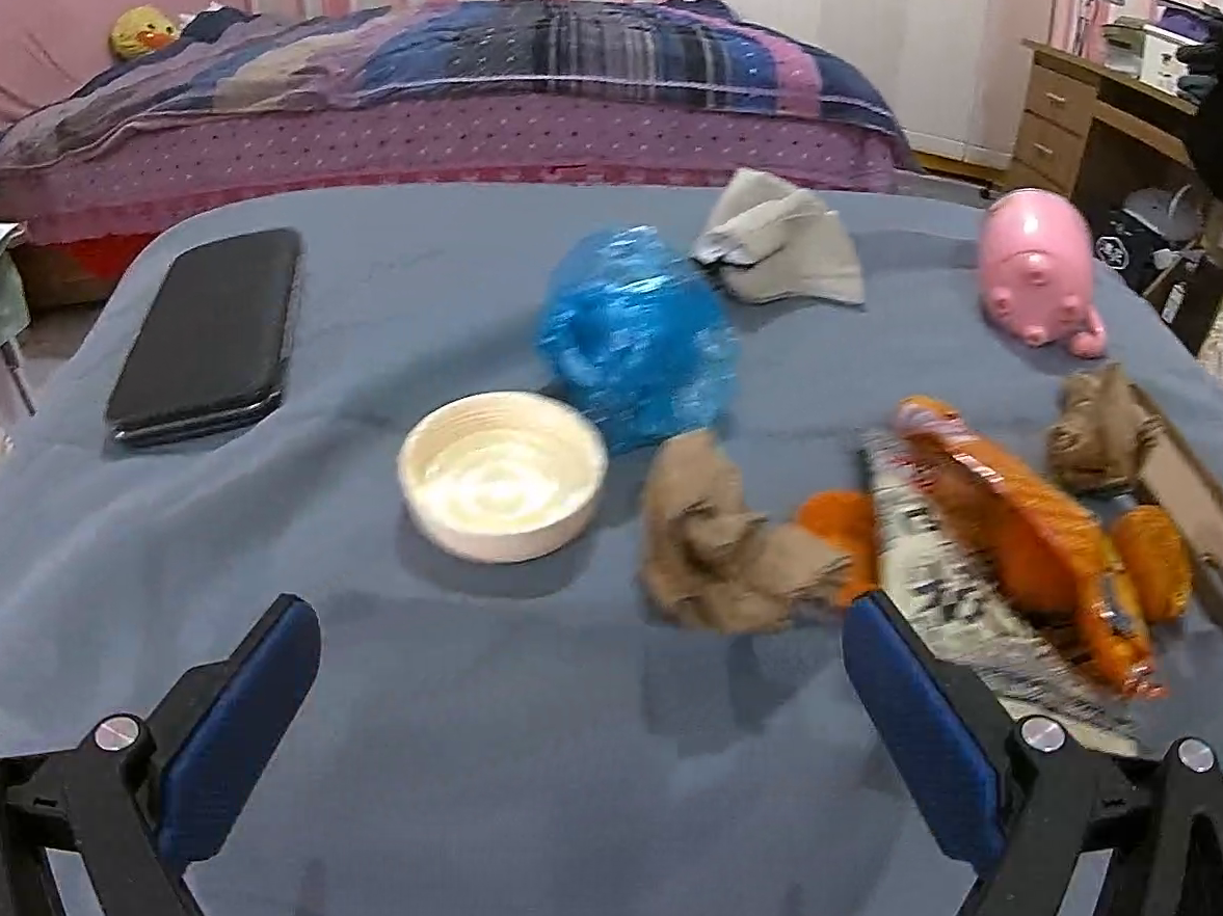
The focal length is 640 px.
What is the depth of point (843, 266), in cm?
30.6
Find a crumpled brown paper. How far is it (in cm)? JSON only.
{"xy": [712, 554], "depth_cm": 15.0}
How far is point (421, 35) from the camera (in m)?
1.11
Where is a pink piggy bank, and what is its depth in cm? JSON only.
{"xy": [1038, 268], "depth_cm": 26.4}
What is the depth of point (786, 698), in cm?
14.8
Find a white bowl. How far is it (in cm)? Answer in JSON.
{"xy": [502, 475], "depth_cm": 20.1}
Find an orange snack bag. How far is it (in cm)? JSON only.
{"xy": [1025, 550], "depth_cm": 14.8}
